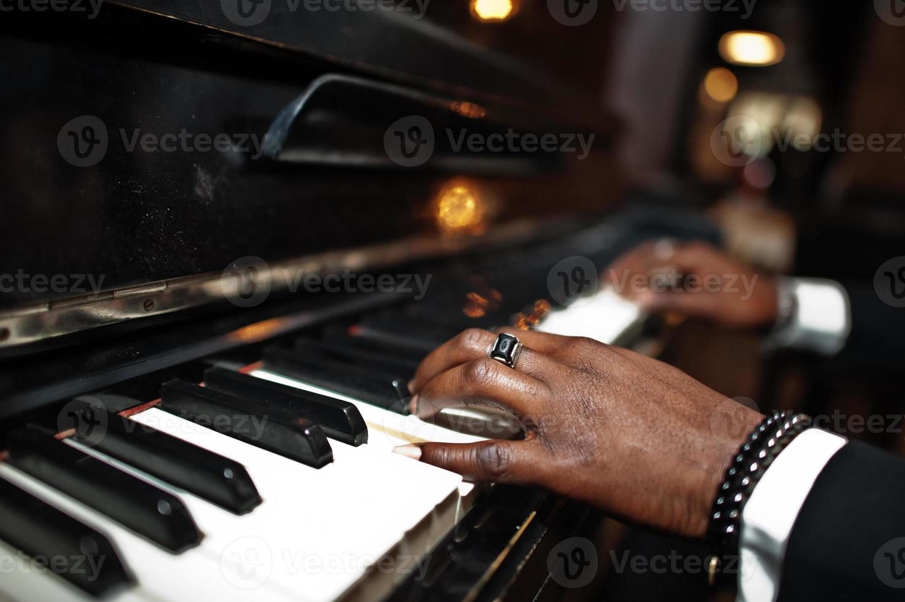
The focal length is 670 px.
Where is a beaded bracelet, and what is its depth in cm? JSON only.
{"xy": [746, 481], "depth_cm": 27.7}
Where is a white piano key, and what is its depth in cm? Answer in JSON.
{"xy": [322, 512], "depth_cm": 23.4}
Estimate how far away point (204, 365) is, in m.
0.315
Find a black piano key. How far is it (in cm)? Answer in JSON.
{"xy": [173, 462], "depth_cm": 23.9}
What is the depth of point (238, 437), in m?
0.272
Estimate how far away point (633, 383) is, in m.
0.292
